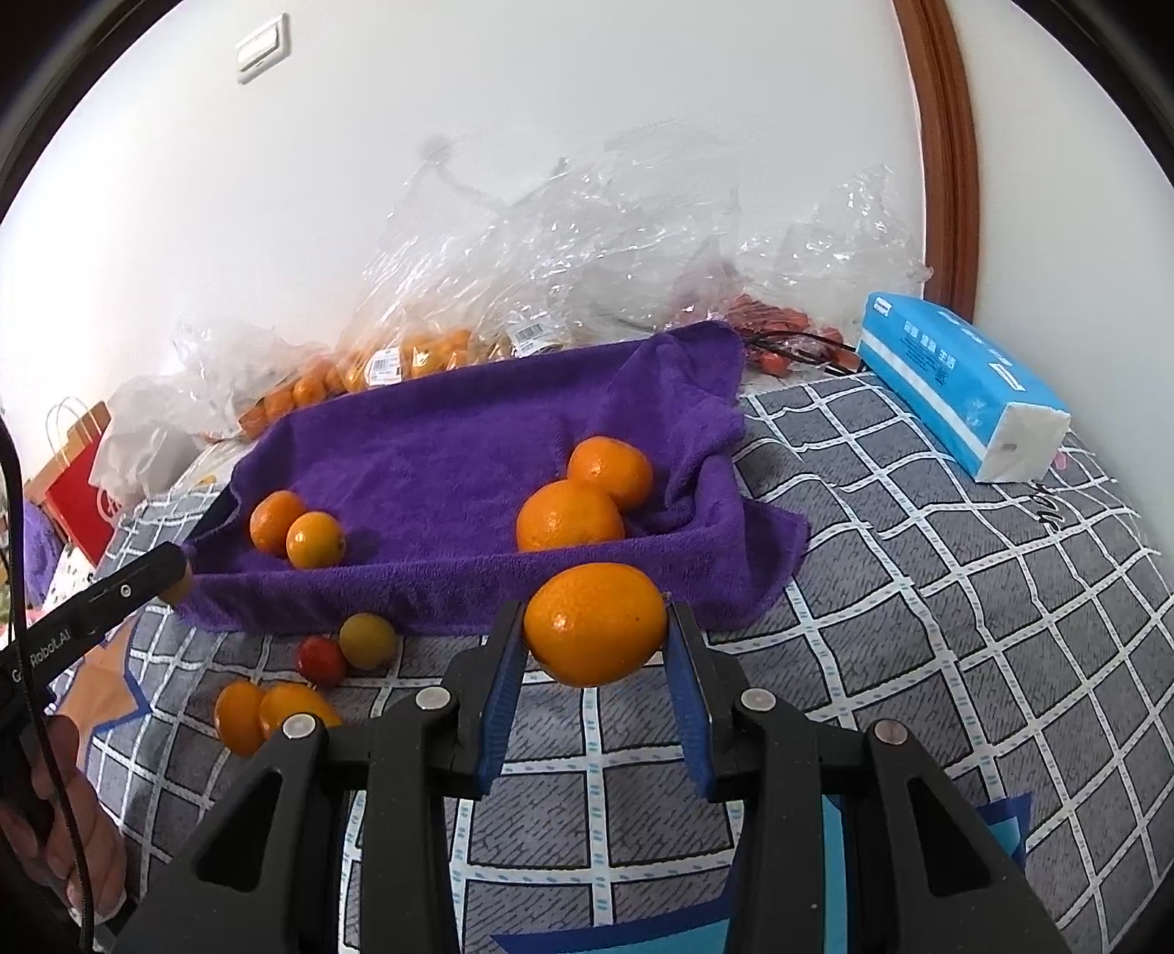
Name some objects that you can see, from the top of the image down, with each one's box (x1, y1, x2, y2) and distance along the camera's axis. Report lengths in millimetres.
1. clear plastic bag: [338, 123, 738, 390]; 300 mm
2. clear plastic bag: [736, 167, 932, 343]; 348 mm
3. purple towel: [180, 322, 808, 635]; 270 mm
4. green round fruit: [338, 613, 398, 671]; 164 mm
5. red cherry tomato: [296, 636, 347, 689]; 156 mm

